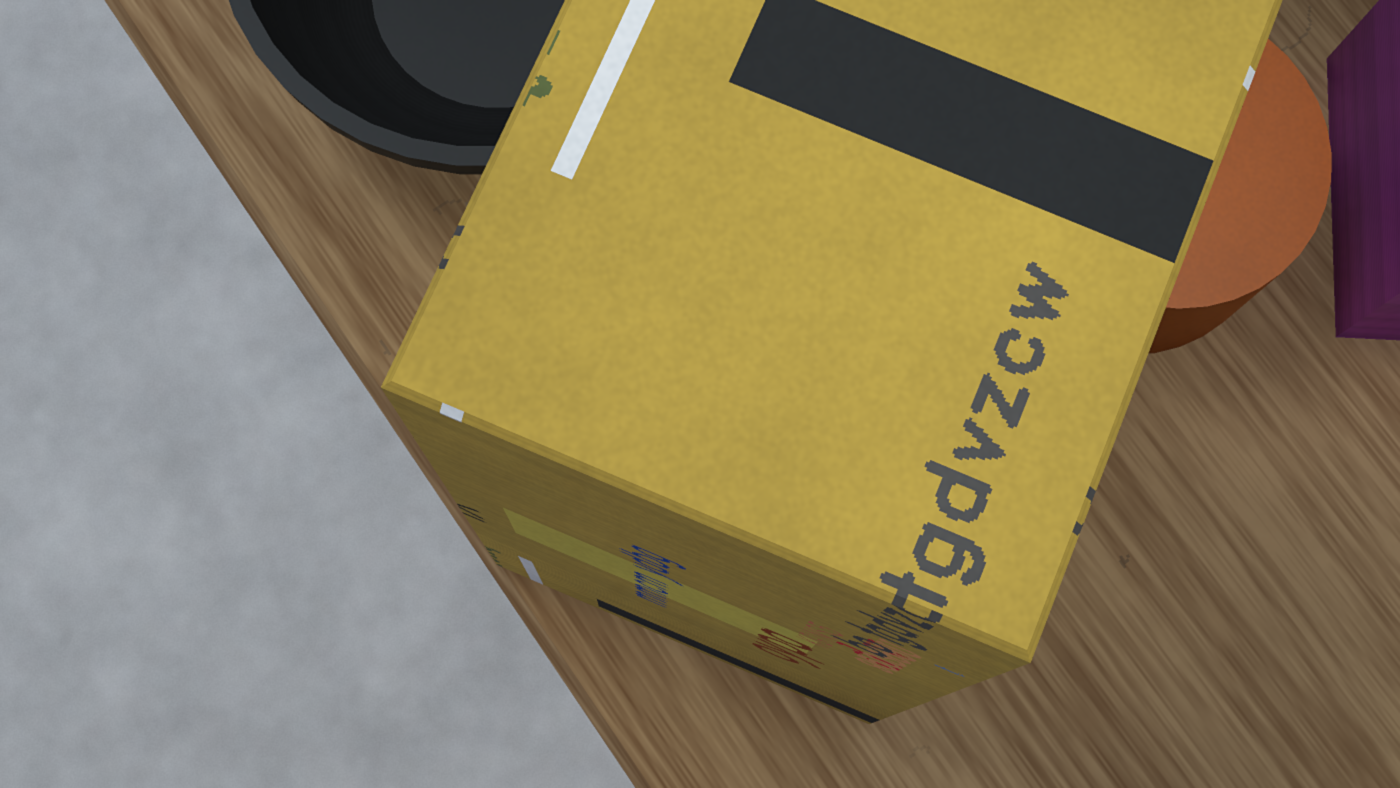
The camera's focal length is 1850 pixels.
**Question:** Estimate the camera's range to the box at pixel [821, 315].
**Answer:** 16.7 centimeters

**Question:** What distance is the spot at pixel [593, 785] from the camera at?
**Answer:** 103.6 centimeters

**Question:** What's the depth to the spot at pixel [1105, 485]?
**Answer:** 29.2 centimeters

**Question:** Okay, the spot at pixel [1336, 261] versus the spot at pixel [865, 431]: which one's closer to the camera?
**Answer:** the spot at pixel [865, 431]

**Question:** Find the distance between the spot at pixel [815, 585] and the camera.
**Answer:** 17.0 centimeters

**Question:** Judge whether the spot at pixel [877, 391] lies more than 7 centimeters away from the camera.
**Answer:** yep

**Question:** The box at pixel [821, 315] is how far from the spot at pixel [865, 431]?
**Answer:** 1.1 centimeters

